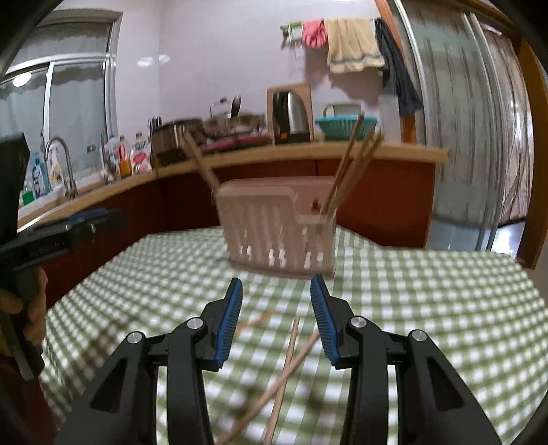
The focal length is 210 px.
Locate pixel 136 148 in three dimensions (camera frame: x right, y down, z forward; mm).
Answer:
(-836, -493, 989)

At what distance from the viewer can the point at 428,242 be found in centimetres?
127.5

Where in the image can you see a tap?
(71, 185)

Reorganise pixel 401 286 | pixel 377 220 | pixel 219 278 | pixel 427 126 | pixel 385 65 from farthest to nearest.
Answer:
pixel 427 126
pixel 385 65
pixel 377 220
pixel 219 278
pixel 401 286

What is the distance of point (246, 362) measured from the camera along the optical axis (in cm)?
19.8

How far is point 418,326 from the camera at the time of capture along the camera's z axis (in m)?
0.197

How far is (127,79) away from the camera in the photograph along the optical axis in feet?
3.125

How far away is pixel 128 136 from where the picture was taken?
1.004 m

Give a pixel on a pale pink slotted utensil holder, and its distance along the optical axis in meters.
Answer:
(274, 236), 0.304 meters

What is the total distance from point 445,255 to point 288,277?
312 mm

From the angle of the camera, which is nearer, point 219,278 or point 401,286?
point 401,286

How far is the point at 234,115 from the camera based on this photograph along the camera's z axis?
0.735m

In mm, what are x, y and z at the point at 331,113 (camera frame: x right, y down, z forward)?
(256, -538, 830)

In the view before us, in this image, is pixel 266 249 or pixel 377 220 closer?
pixel 266 249

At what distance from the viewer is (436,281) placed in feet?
0.847

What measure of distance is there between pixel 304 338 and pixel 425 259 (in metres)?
0.268

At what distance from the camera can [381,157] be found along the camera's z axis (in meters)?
0.518

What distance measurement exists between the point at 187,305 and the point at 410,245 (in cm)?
65.8

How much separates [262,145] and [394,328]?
3.010 ft
